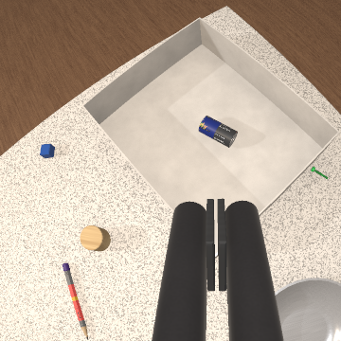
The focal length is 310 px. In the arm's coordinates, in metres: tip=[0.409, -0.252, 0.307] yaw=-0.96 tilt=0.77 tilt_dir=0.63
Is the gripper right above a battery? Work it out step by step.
Battery: at (218, 131)
Spot straight below the gripper: (219, 251)
Offset right in the image: about 0.001 m
Offset up in the image: about 0.163 m
Image right, in the arm's axes = (cos(yaw), sin(yaw)) = (cos(-0.96), sin(-0.96)) = (0.574, -0.819)
Image up, in the arm's axes = (-sin(yaw), cos(yaw)) = (0.819, 0.574)
Move = offset right * image right + offset up * image up = 0.001 * (0.574, -0.819) + 0.163 * (0.819, 0.574) = (0.134, 0.093) m
Goal = tip + move = (0.409, -0.252) + (0.134, 0.093) = (0.543, -0.159) m
Distance to move = sqrt(0.134^2 + 0.093^2) = 0.163 m
Lined up (within 0.02 m)? 0.163 >= 0.02, so no
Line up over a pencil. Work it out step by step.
Pencil: at (75, 298)
Spot straight below the gripper: (219, 251)
Offset right in the image: about -0.202 m
Offset up in the image: about -0.071 m
Image right, in the arm's axes = (cos(yaw), sin(yaw)) = (cos(-0.96), sin(-0.96)) = (0.574, -0.819)
Image up, in the arm's axes = (-sin(yaw), cos(yaw)) = (0.819, 0.574)
Move = offset right * image right + offset up * image up = -0.202 * (0.574, -0.819) + (-0.071) * (0.819, 0.574) = (-0.174, 0.125) m
Goal = tip + move = (0.409, -0.252) + (-0.174, 0.125) = (0.235, -0.127) m
Distance to move = sqrt((-0.174)^2 + 0.125^2) = 0.214 m
Lined up already (within 0.02 m)? 0.214 >= 0.02, so no
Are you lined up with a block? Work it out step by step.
Block: at (47, 151)
Spot straight below the gripper: (219, 251)
Offset right in the image: about -0.264 m
Offset up in the image: about 0.147 m
Image right, in the arm's axes = (cos(yaw), sin(yaw)) = (cos(-0.96), sin(-0.96)) = (0.574, -0.819)
Image up, in the arm's axes = (-sin(yaw), cos(yaw)) = (0.819, 0.574)
Move = offset right * image right + offset up * image up = -0.264 * (0.574, -0.819) + 0.147 * (0.819, 0.574) = (-0.031, 0.301) m
Goal = tip + move = (0.409, -0.252) + (-0.031, 0.301) = (0.378, 0.049) m
Distance to move = sqrt((-0.031)^2 + 0.301^2) = 0.303 m
Lined up (within 0.02 m)? 0.303 >= 0.02, so no
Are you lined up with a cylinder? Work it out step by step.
Cylinder: at (95, 239)
Spot straight below the gripper: (219, 251)
Offset right in the image: about -0.163 m
Offset up in the image: about 0.015 m
Image right, in the arm's axes = (cos(yaw), sin(yaw)) = (cos(-0.96), sin(-0.96)) = (0.574, -0.819)
Image up, in the arm's axes = (-sin(yaw), cos(yaw)) = (0.819, 0.574)
Move = offset right * image right + offset up * image up = -0.163 * (0.574, -0.819) + 0.015 * (0.819, 0.574) = (-0.081, 0.142) m
Goal = tip + move = (0.409, -0.252) + (-0.081, 0.142) = (0.328, -0.110) m
Distance to move = sqrt((-0.081)^2 + 0.142^2) = 0.163 m
Lined up (within 0.02 m)? 0.163 >= 0.02, so no
